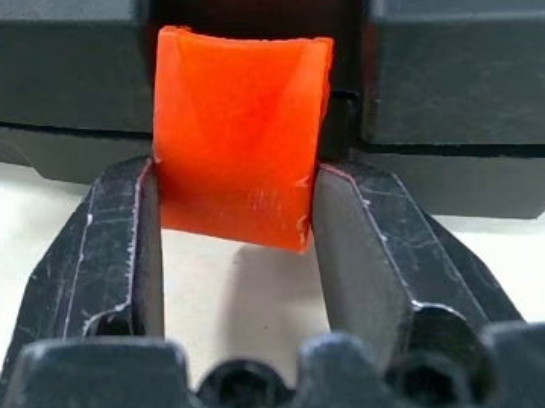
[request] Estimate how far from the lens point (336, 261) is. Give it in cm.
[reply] about 9.3 cm
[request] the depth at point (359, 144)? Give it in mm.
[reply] about 112 mm
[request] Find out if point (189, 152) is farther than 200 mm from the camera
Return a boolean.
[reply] false
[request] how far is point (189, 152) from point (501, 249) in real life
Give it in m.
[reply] about 0.072 m
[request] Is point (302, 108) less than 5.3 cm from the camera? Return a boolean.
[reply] false
